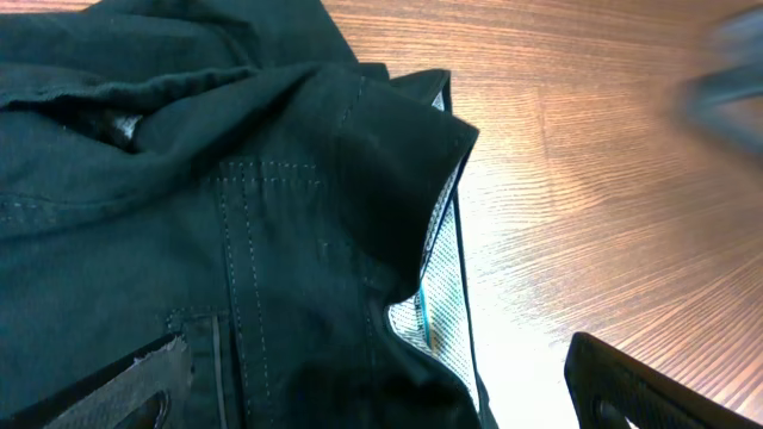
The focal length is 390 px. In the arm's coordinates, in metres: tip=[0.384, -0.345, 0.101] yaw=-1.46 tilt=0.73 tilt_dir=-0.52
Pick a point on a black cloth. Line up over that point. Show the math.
Black cloth: at (229, 166)
Spot straight below the gripper: (279, 304)
Offset right in the picture ≈ -0.026 m
Offset up in the picture ≈ 0.066 m
Picture right, in the arm's axes = (cos(yaw), sin(yaw)) = (cos(-1.46), sin(-1.46)) = (0.111, -0.994)
Picture up, in the arm's axes = (-sin(yaw), cos(yaw)) = (0.994, 0.111)
Move = offset right × picture right + offset up × picture up = -0.026 × (0.111, -0.994) + 0.066 × (0.994, 0.111) = (0.063, 0.033) m
Target = tip + move = (0.384, -0.345) + (0.063, 0.033) = (0.447, -0.312) m
Distance to move = √(0.063² + 0.033²) = 0.071 m
Lined up before moving (within 0.02 m)? 0.071 ≥ 0.02, so no
